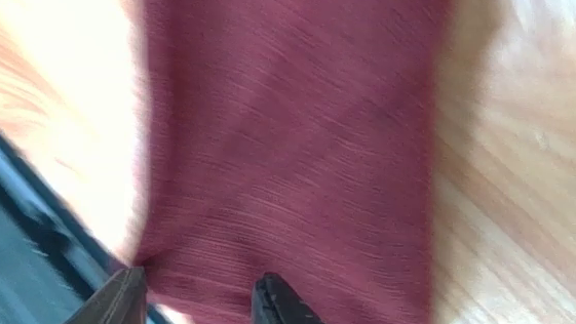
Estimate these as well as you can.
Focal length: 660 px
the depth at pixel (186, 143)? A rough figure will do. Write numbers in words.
Twenty centimetres
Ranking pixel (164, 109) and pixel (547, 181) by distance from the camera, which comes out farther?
Pixel (164, 109)
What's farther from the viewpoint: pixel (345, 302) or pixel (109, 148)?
Pixel (109, 148)
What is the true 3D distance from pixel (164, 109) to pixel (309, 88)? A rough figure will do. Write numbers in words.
Five centimetres
